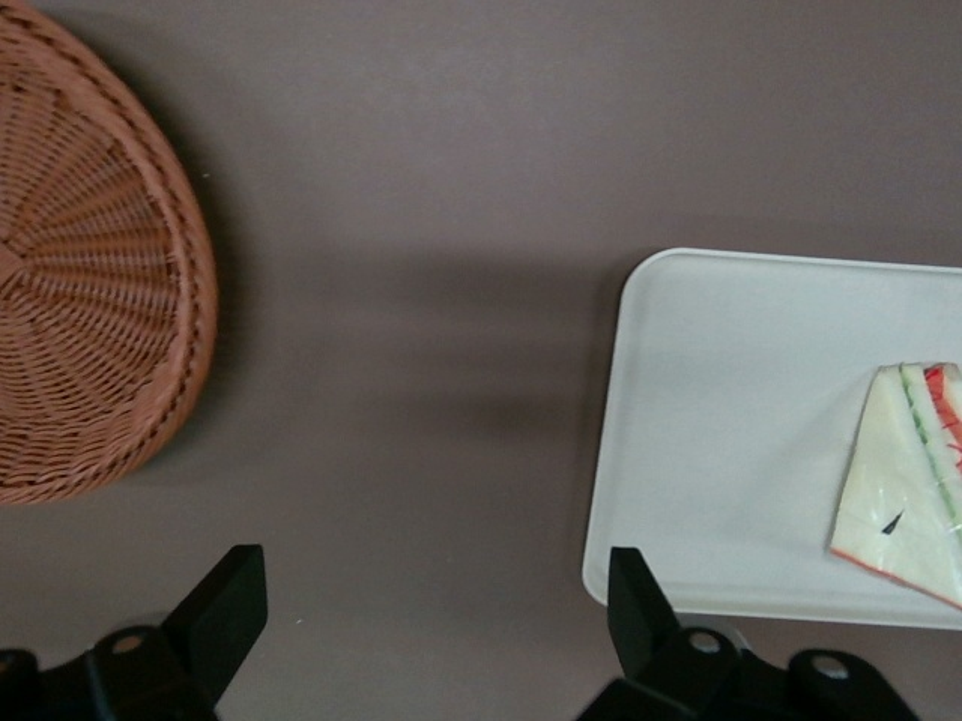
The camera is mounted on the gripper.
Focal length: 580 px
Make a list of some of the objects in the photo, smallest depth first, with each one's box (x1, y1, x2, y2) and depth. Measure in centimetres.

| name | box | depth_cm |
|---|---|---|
| brown wicker basket | [0, 0, 216, 503] | 36.1 |
| white tray | [583, 249, 962, 629] | 38.5 |
| wrapped sandwich | [830, 364, 962, 608] | 39.6 |

